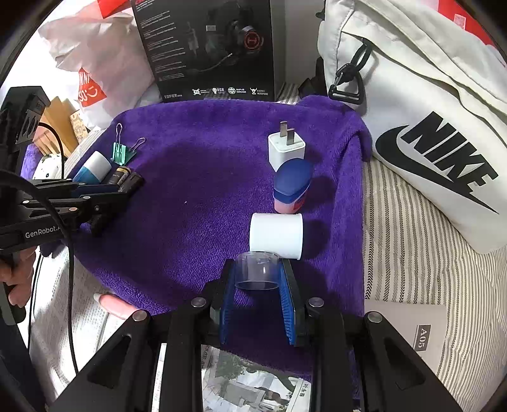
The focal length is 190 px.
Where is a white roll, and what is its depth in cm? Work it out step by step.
Pixel: (277, 234)
Endpoints: (249, 234), (302, 237)
Apparent size = √((302 − 249)² + (237 − 234)²) = 53 px
Actual size ≈ 3.0 cm
Depth = focal length × actual size / apparent size = 190 × 3.0 / 53 = 10.8 cm
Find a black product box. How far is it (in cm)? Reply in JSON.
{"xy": [227, 52], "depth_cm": 18.9}
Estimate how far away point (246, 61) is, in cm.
19.8
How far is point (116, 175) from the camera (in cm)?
17.9
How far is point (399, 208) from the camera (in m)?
0.15
